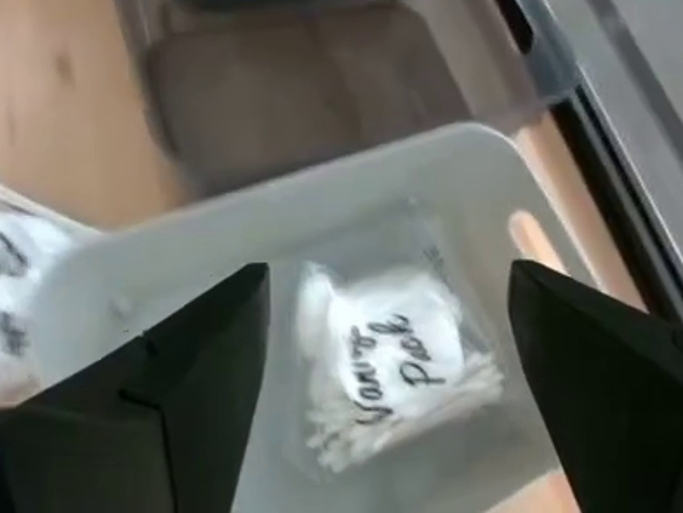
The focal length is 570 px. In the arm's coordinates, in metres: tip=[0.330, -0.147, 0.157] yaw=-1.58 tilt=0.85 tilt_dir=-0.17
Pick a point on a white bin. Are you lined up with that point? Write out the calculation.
White bin: at (318, 183)
Going straight down, the gripper lands at: (317, 388)
Offset right in the picture: about -0.006 m
Offset up in the picture: about 0.076 m
Picture right, in the arm's axes = (cos(yaw), sin(yaw)) = (cos(-1.58), sin(-1.58)) = (-0.009, -1.000)
Picture up, in the arm's axes = (-sin(yaw), cos(yaw)) = (1.000, -0.009)
Move = offset right * picture right + offset up * picture up = -0.006 * (-0.009, -1.000) + 0.076 * (1.000, -0.009) = (0.076, 0.005) m
New position = tip + move = (0.330, -0.147) + (0.076, 0.005) = (0.406, -0.142) m
Distance to move = sqrt(0.076^2 + 0.005^2) = 0.076 m
Lined up (within 0.02 m)? 0.076 >= 0.02, so no
